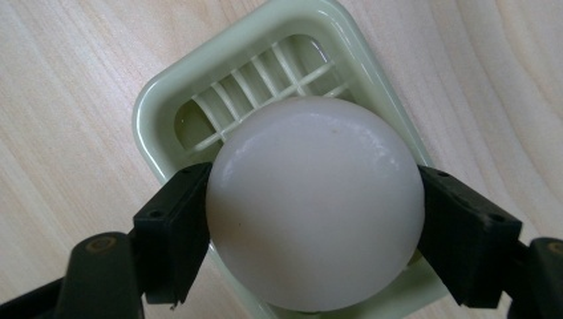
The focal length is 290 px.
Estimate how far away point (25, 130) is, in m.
0.13
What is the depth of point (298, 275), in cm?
7.4
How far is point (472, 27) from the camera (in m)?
0.12
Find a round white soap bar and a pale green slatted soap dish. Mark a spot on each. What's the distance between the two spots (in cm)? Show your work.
Round white soap bar: at (315, 193), depth: about 7.0 cm
Pale green slatted soap dish: at (292, 52), depth: about 10.6 cm
Offset across the image: about 4.8 cm
Depth offset = 10.6 - 7.0 = 3.6 cm
Total distance = sqrt(offset across the image^2 + depth offset^2) = sqrt(4.8^2 + 3.6^2) = 6.0 cm
